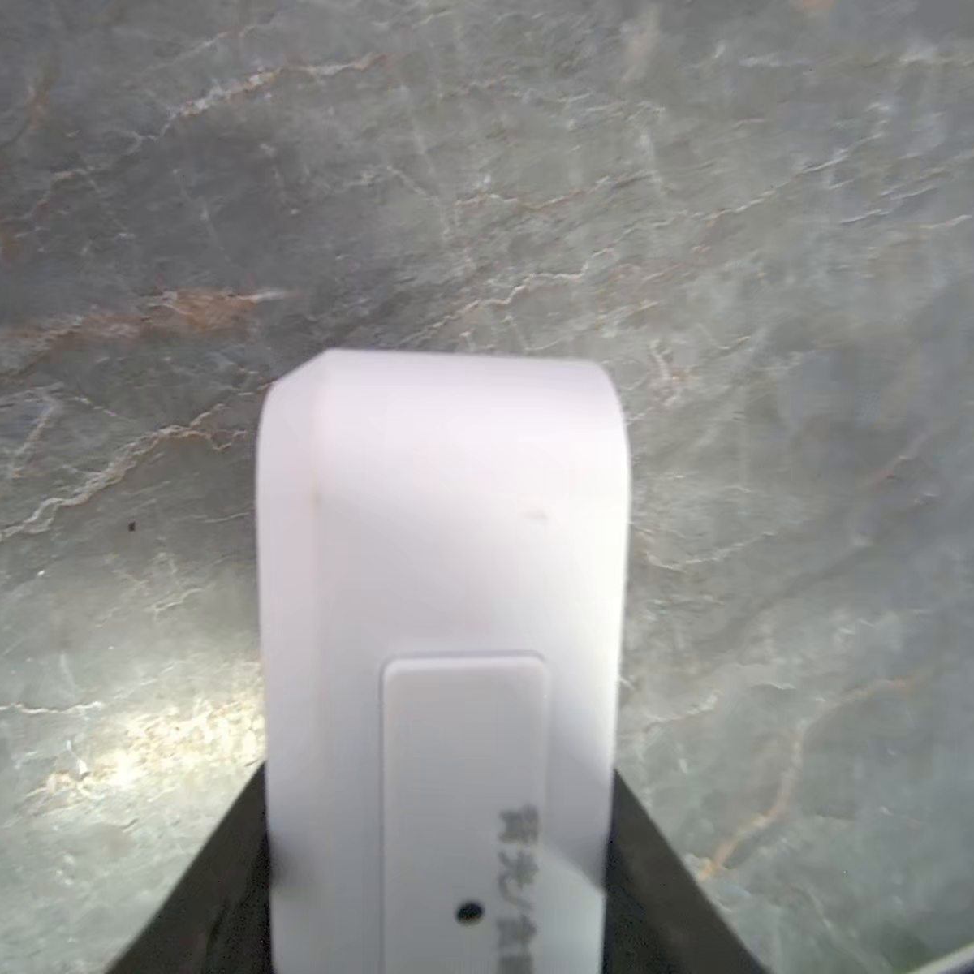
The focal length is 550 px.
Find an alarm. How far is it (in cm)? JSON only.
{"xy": [441, 538], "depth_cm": 5.7}
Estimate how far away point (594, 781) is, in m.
0.062
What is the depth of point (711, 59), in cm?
19.0
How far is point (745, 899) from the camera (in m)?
0.232
